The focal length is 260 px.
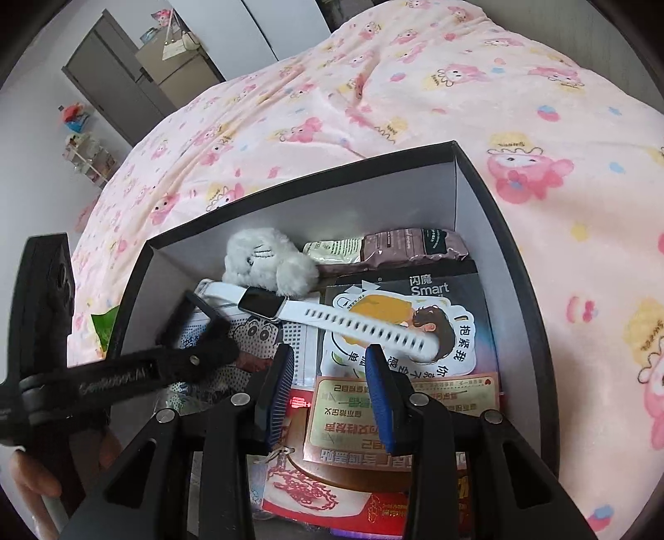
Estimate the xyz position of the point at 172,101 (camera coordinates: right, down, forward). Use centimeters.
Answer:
(-114.2, -133.3, 124.8)

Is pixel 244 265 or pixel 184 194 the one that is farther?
pixel 184 194

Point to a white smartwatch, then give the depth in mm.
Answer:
(332,320), 162 mm

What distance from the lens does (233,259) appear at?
0.193 meters

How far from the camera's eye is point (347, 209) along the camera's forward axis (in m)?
0.177

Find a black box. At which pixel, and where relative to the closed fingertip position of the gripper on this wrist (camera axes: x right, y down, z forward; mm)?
(515, 249), offset (77, -51, -42)

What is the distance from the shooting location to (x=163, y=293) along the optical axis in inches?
9.02

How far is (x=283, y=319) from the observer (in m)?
0.178

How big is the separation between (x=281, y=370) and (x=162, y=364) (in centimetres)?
6.9

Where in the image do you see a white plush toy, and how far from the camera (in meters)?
(266, 266), 0.178 meters

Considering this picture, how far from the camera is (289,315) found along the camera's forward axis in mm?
177

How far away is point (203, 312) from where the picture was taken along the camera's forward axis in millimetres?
216

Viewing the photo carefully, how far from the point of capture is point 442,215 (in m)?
0.173

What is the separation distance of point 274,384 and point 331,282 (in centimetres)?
10.7

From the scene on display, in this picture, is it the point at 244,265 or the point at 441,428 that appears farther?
the point at 244,265

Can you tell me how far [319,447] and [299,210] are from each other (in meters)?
0.155

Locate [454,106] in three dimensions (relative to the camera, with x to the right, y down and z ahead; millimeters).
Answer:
(148, -211, 224)

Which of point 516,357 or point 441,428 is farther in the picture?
point 516,357

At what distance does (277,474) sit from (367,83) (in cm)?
52.4

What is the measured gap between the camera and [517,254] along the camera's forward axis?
86 millimetres
